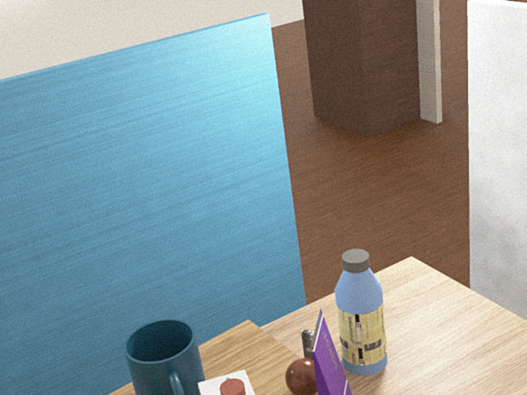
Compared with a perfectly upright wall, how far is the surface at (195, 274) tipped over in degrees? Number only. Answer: 0
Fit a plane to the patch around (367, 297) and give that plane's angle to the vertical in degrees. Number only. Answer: 25
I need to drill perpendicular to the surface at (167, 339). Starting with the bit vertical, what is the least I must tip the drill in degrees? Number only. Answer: 90
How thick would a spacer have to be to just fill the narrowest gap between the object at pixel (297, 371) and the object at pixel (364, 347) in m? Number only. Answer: 0.037
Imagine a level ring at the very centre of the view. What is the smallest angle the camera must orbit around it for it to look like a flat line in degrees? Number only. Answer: 25
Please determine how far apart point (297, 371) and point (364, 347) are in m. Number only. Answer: 0.082
